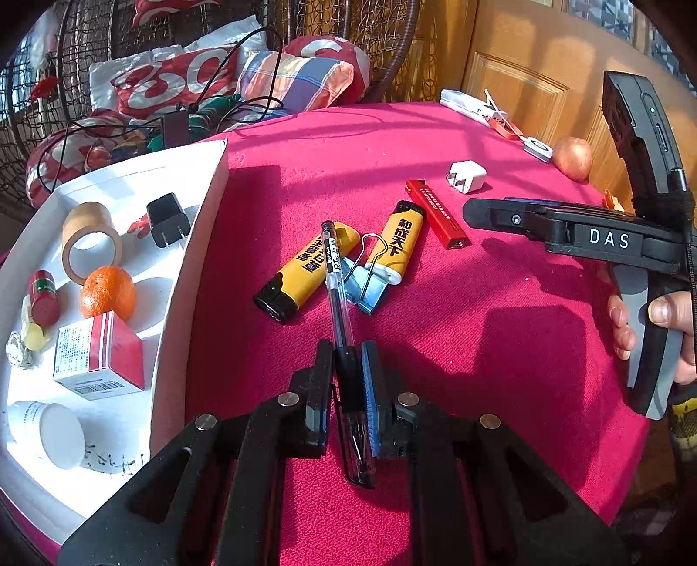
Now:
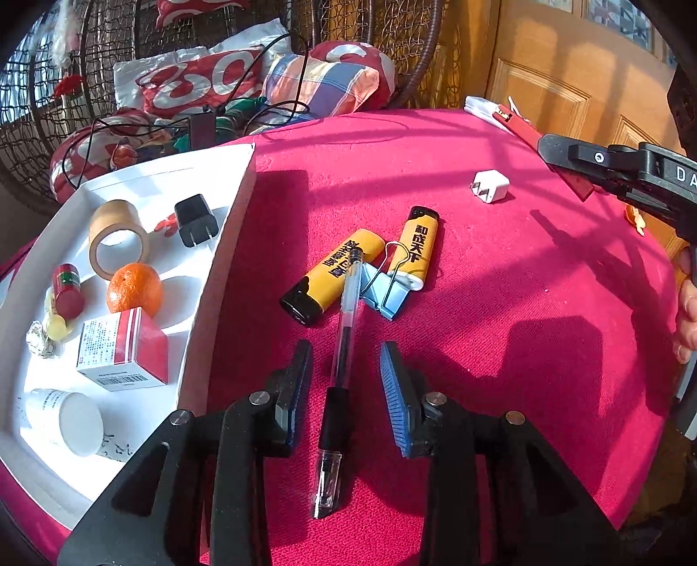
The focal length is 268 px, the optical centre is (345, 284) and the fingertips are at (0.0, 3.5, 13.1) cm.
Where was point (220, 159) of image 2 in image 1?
[191, 156]
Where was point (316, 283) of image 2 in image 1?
[289, 279]
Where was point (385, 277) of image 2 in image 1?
[362, 270]
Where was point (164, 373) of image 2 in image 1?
[140, 379]
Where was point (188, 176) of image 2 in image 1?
[160, 176]
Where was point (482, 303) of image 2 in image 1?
[462, 293]
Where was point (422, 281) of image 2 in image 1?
[400, 274]
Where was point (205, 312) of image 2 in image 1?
[177, 314]
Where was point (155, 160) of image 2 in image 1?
[127, 160]
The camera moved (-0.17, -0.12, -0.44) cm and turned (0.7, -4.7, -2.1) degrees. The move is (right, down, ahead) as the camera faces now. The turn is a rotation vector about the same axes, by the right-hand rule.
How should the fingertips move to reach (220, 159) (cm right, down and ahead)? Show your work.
Match in image 1: (191, 156)
Lens distortion: too large to triangulate
Depth ≈ 21.5 cm
Right of the camera ≈ -11.9 cm
Down from the camera ≈ -11.9 cm
From the fingertips = (right, down, depth) - fingertips = (-11.9, -11.9, 21.5) - (0.0, 3.5, 13.1) = (-11.9, -15.4, 8.4) cm
Between the fingers? no
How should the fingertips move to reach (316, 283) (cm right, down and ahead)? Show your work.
Match in image 1: (289, 279)
Lens distortion: small
Corrected for the turn = (289, 279) rotated by (-0.7, 4.7, 2.1) degrees = (312, 281)
Parallax in x = 312 - 316 = -4 px, too small to triangulate
Depth ≈ 14.9 cm
Right of the camera = (x - centre x) × depth / focal length = (316 - 345) × 14.9 / 268 = -1.6 cm
Down from the camera = (y - centre y) × depth / focal length = (283 - 284) × 14.9 / 268 = -0.1 cm
From the fingertips = (right, down, depth) - fingertips = (-1.6, -0.1, 14.9) - (0.0, 3.5, 13.1) = (-1.6, -3.6, 1.8) cm
Between the fingers? no
